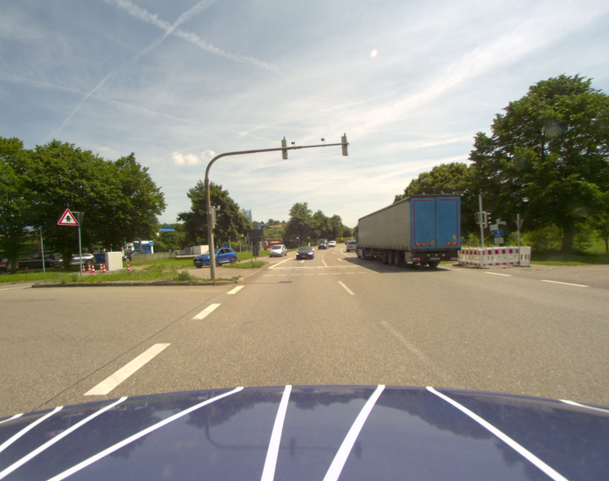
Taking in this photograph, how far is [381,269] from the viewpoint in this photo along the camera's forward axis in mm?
17085

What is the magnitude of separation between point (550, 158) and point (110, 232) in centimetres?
3712

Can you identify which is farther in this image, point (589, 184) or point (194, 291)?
point (589, 184)

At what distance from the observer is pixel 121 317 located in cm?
649

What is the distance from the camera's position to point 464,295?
869 centimetres

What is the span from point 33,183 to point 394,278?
2738 centimetres

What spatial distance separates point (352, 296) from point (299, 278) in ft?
17.0

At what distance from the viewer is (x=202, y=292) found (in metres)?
9.69

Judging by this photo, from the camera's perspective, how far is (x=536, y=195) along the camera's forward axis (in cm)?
2058

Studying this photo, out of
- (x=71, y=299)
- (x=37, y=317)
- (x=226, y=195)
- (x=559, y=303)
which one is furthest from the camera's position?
(x=226, y=195)

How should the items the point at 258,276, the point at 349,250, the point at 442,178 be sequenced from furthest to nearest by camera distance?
the point at 349,250
the point at 442,178
the point at 258,276

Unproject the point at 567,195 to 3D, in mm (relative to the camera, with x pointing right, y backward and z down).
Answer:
(18027, -20167, -3085)

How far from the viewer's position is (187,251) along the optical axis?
72484mm

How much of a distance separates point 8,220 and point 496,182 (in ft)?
127

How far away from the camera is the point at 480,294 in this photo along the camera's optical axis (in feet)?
28.3

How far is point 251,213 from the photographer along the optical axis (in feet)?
201

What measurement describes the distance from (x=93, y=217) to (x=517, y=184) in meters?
35.9

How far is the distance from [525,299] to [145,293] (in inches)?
481

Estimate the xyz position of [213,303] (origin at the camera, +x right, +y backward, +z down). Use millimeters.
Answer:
(-2730, -7932, 1868)

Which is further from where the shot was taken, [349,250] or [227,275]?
[349,250]

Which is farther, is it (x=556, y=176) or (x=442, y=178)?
(x=442, y=178)

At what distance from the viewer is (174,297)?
883 centimetres

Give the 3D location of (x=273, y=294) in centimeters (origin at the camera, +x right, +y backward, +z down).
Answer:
(-107, -909, 184)
